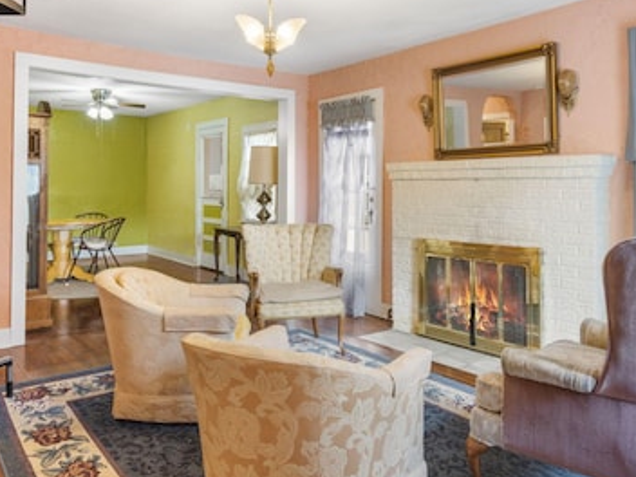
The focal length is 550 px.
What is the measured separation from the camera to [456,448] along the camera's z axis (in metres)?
2.71

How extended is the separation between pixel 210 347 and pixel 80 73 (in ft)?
12.4

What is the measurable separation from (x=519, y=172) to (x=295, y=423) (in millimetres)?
2830

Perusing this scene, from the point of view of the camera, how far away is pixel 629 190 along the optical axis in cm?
342

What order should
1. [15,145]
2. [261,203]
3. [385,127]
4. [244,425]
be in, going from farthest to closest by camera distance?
[261,203]
[385,127]
[15,145]
[244,425]

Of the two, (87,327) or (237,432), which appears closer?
(237,432)

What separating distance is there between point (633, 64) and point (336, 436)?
2.93 meters

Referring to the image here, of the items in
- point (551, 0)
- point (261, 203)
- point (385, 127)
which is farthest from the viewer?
point (261, 203)

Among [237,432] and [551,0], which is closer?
[237,432]

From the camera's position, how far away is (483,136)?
419 cm

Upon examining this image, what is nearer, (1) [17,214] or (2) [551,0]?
(2) [551,0]

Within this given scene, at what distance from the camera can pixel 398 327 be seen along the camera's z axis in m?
4.81

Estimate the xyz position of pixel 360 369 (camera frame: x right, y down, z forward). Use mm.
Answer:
(130, 390, 1708)

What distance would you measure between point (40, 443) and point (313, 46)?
3.51 m

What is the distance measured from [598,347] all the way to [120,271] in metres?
2.46

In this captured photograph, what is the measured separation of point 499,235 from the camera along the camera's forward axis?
13.2 ft

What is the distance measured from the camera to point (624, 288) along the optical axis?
1741mm

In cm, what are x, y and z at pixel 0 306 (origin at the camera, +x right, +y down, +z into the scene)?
(-244, 51, 432)

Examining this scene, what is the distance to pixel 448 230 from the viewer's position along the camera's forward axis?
4.37 metres

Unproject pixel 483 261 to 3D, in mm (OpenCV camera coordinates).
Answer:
(1255, 158, 4188)

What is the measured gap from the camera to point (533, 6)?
362 centimetres

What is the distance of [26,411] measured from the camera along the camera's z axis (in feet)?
10.2

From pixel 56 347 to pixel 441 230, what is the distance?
3110 millimetres
